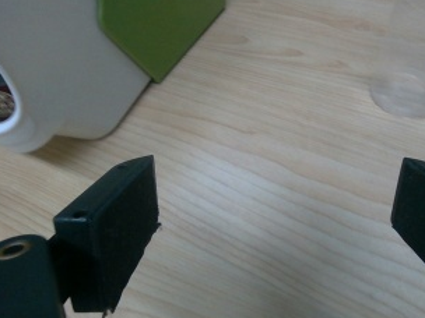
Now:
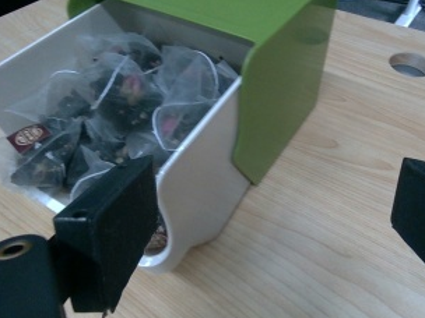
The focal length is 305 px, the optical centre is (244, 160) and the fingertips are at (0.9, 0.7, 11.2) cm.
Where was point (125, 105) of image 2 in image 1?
out of view
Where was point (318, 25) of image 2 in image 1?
out of view
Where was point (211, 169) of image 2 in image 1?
[73, 29]
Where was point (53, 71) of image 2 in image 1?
out of view
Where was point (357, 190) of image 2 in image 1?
[264, 76]
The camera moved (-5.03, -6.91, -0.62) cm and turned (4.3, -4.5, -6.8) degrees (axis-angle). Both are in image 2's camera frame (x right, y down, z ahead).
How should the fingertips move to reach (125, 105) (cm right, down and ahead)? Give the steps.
In image 1: out of view, so can't triangulate
Depth by eye ≈ 17.2 cm
Right of the camera = (x − centre x) × depth ÷ focal length = (125 − 244) × 17.2 ÷ 305 = -6.7 cm
Down from the camera = (y − centre y) × depth ÷ focal length = (105 − 160) × 17.2 ÷ 305 = -3.1 cm
From the fingertips = (right, down, depth) − fingertips = (-6.7, -3.1, 17.2) − (0.9, 0.7, 11.2) = (-7.6, -3.8, 6.0) cm
Between the fingers? no
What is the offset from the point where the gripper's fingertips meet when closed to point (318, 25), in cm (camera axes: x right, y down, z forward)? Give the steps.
In image 1: out of view, so can't triangulate
Depth by eye ≈ 21.5 cm
Right of the camera = (x − centre x) × depth ÷ focal length = (318 − 244) × 21.5 ÷ 305 = 5.2 cm
Down from the camera = (y − centre y) × depth ÷ focal length = (25 − 160) × 21.5 ÷ 305 = -9.5 cm
From the fingertips = (right, down, depth) − fingertips = (5.2, -9.5, 21.5) − (0.9, 0.7, 11.2) = (4.3, -10.2, 10.3) cm
Between the fingers? no
